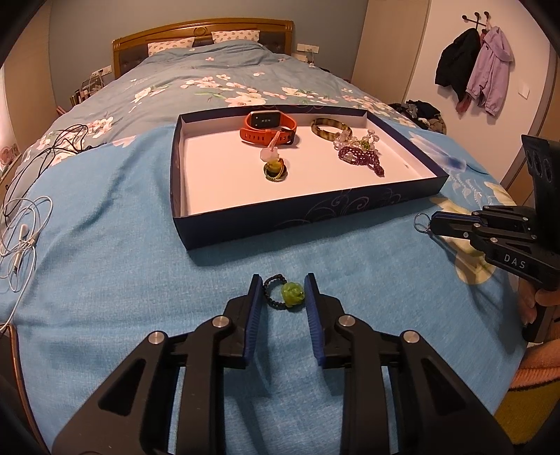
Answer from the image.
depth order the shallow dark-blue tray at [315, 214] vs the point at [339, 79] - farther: point at [339, 79]
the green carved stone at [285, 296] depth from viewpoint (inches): 4.7
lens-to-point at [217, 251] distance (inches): 5.6
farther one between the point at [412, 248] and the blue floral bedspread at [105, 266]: point at [412, 248]
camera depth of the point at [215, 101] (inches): 17.6
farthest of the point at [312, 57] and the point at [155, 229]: point at [312, 57]
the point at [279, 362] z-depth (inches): 3.9
